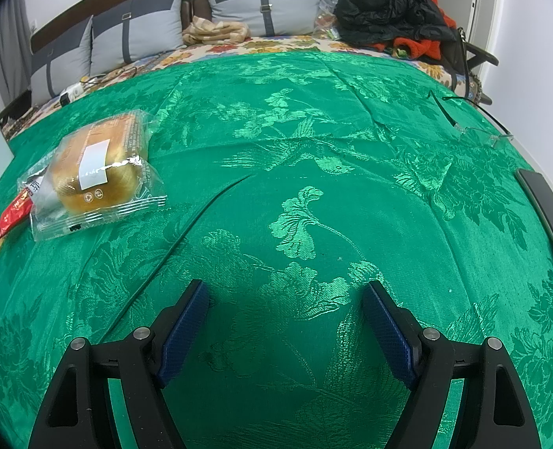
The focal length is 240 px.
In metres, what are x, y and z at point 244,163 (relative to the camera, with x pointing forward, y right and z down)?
(0.183, -0.025, -0.047)

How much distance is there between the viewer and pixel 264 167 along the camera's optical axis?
179 mm

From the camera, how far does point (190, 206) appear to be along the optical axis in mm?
159

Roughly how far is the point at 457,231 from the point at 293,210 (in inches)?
4.73

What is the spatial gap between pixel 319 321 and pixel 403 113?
25.9 cm

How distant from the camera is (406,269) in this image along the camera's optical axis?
12.5 cm

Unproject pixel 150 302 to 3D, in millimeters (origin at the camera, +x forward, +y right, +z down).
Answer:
(118, -71, 44)

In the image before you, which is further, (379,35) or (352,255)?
(379,35)

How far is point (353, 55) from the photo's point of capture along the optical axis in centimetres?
41.1

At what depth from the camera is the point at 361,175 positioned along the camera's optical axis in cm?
17.2

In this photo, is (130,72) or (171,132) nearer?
(171,132)

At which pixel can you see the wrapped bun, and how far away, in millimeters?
[97, 168], 119 millimeters

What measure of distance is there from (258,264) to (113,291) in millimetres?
94

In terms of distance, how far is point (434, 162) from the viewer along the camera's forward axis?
183 mm

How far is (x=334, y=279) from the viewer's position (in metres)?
0.125

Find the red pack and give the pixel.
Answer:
(14,212)

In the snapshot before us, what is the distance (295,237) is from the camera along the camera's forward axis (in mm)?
142

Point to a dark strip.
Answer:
(538, 200)

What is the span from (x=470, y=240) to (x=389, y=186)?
0.248 feet

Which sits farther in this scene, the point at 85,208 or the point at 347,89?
the point at 347,89
